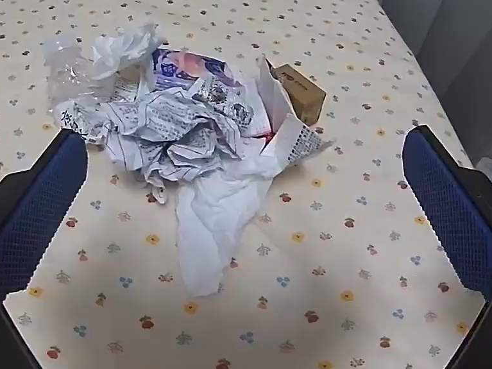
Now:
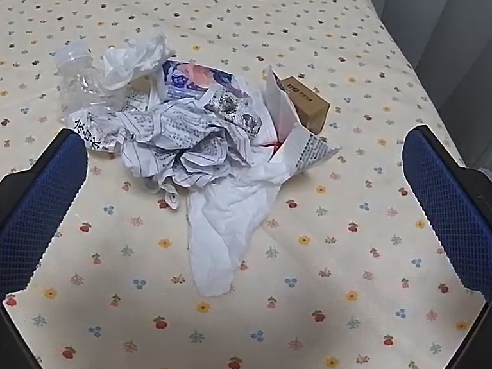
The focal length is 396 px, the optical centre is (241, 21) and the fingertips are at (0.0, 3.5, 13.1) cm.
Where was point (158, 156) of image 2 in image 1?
[144, 149]
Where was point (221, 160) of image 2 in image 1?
[209, 152]
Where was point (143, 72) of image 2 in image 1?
[131, 61]
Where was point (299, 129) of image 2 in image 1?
[291, 120]
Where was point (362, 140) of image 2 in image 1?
[360, 131]
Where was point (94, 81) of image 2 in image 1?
[82, 71]
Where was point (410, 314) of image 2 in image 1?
[407, 315]
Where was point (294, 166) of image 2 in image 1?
[286, 159]
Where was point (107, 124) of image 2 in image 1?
[94, 116]
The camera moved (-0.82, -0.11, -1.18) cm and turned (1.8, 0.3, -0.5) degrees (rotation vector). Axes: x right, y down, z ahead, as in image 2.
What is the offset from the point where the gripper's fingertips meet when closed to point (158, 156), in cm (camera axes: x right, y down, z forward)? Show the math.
In image 1: (144, 149)
Lens distortion: too large to triangulate
Depth by eye: about 22.3 cm
Right of the camera: about -5.0 cm
Down from the camera: about 8.1 cm
From the fingertips = (right, down, depth) - fingertips = (-5.0, 8.1, 22.3) - (0.0, 3.5, 13.1) = (-5.0, 4.6, 9.2) cm
Is that point where the fingertips would close? no
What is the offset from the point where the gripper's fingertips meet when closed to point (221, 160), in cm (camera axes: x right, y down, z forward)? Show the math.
In image 1: (209, 152)
Lens distortion: small
Without the rotation = (209, 152) rotated by (-1.8, -0.3, 0.5) degrees = (205, 166)
Parallax in x = 205 - 221 = -16 px
Pixels from centre = 205 - 241 = -36 px
Depth = (focal length * move right - pixels from centre * move ahead) / parallax = (396 * (-0.82) - (-36) * (-1.18)) / (-16) = (-324.72 - 42.48) / (-16) = -367.2 / (-16) = 22.9 cm
Right of the camera: about -1.2 cm
Down from the camera: about 8.4 cm
From the fingertips = (right, down, depth) - fingertips = (-1.2, 8.4, 22.9) - (0.0, 3.5, 13.1) = (-1.2, 4.9, 9.8) cm
Is that point where the fingertips would close? no
